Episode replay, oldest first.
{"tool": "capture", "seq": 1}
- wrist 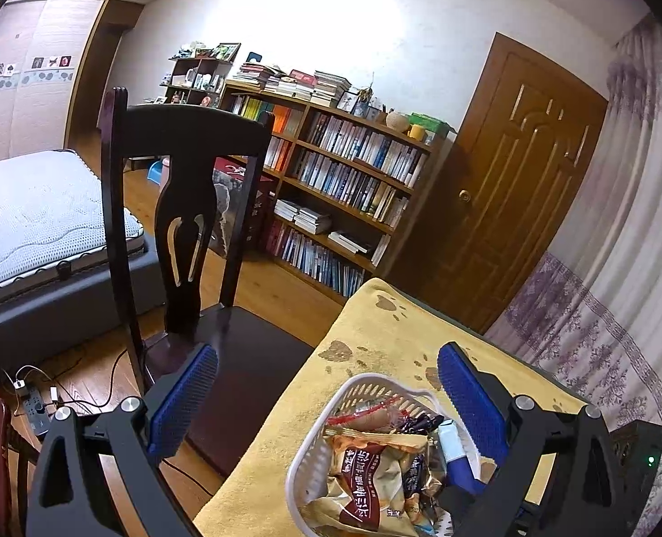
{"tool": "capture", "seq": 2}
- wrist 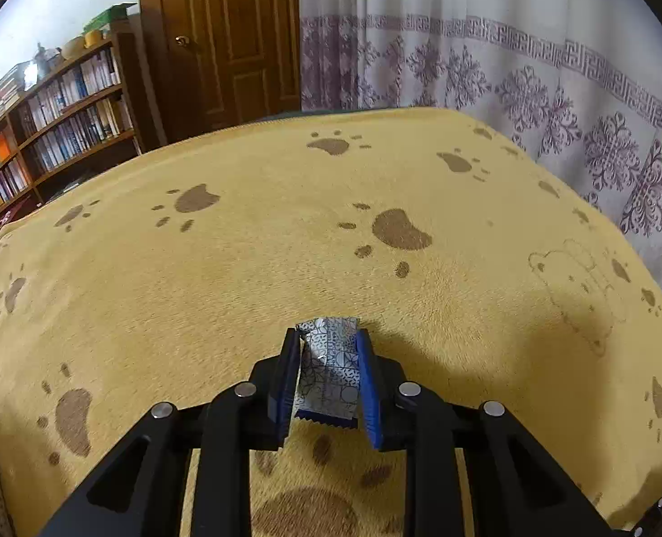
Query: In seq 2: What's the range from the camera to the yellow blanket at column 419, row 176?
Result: Approx. 23.6 cm.
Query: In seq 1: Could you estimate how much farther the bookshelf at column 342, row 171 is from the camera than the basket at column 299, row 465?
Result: Approx. 148.2 cm.
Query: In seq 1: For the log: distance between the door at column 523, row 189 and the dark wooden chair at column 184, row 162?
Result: Approx. 170.3 cm.
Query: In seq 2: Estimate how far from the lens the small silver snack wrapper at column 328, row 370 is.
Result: Approx. 10.9 cm.
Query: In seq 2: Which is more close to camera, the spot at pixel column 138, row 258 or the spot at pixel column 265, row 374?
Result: The spot at pixel column 265, row 374.
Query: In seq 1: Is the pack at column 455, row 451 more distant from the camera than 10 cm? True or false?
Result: True.
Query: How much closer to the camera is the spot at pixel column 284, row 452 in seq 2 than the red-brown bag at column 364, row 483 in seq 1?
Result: 3.8 cm.
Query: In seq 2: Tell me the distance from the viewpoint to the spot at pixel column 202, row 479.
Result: Approx. 4.1 cm.
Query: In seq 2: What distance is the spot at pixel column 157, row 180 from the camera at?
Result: Approx. 23.5 cm.
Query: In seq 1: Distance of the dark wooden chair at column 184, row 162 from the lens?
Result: Approx. 45.0 cm.
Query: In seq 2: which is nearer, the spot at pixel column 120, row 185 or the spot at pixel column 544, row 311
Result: The spot at pixel column 544, row 311.
